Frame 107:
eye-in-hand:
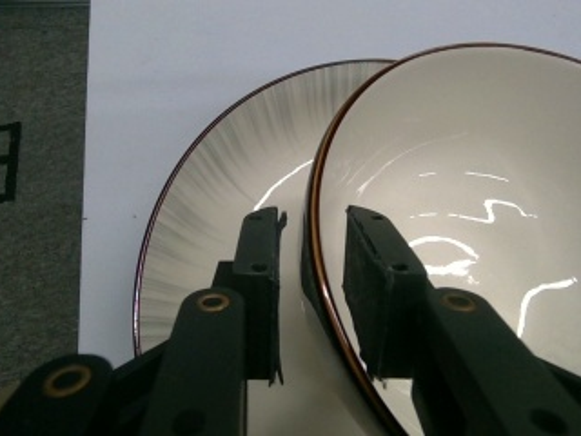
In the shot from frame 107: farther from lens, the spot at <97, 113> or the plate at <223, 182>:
The spot at <97, 113>.
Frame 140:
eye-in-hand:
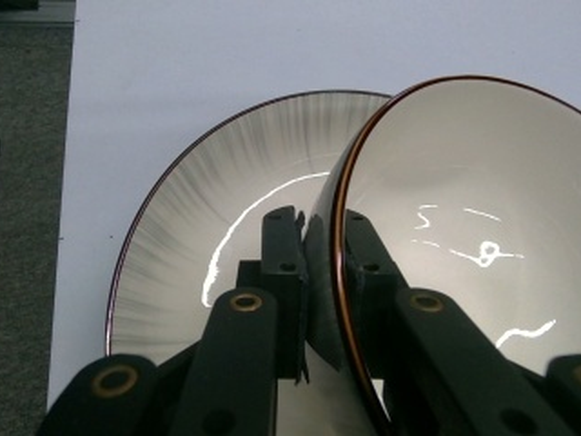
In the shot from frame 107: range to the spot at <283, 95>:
14.8 centimeters.
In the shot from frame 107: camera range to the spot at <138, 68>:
18.0 centimeters.
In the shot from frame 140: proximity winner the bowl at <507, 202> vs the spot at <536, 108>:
The spot at <536, 108>.
